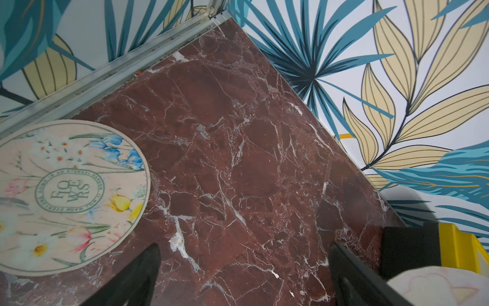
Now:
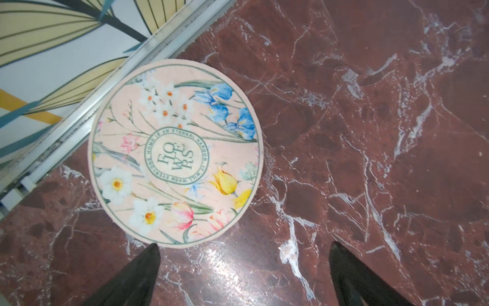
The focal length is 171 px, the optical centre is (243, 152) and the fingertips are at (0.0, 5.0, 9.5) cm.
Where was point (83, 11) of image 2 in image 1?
out of view
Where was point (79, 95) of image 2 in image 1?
out of view
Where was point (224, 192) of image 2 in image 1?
[119, 210]
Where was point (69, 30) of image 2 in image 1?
out of view
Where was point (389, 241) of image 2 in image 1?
[238, 215]
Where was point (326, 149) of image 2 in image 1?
[193, 169]
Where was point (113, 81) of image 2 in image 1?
out of view
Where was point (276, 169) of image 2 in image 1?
[161, 186]
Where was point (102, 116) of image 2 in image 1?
out of view
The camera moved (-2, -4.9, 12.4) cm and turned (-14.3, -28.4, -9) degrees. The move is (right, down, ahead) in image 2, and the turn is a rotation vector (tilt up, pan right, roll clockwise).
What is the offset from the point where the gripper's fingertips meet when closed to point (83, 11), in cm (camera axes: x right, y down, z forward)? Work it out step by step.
In image 1: out of view, so can't triangulate
Estimated depth: about 15.4 cm
Right of the camera: about -14.5 cm
Down from the camera: about -11.8 cm
From the fingertips = (right, down, depth) - fingertips = (-14.5, -11.8, 15.4) - (0.0, 5.0, 9.5) = (-14.5, -16.8, 5.9) cm
Is that point where the fingertips would close? no
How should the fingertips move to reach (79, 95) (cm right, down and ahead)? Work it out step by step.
In image 1: out of view, so can't triangulate
Estimated depth: about 20.8 cm
Right of the camera: about -20.1 cm
Down from the camera: about -6.4 cm
From the fingertips = (right, down, depth) - fingertips = (-20.1, -6.4, 20.8) - (0.0, 5.0, 9.5) = (-20.1, -11.4, 11.3) cm
Is that point where the fingertips would close? no
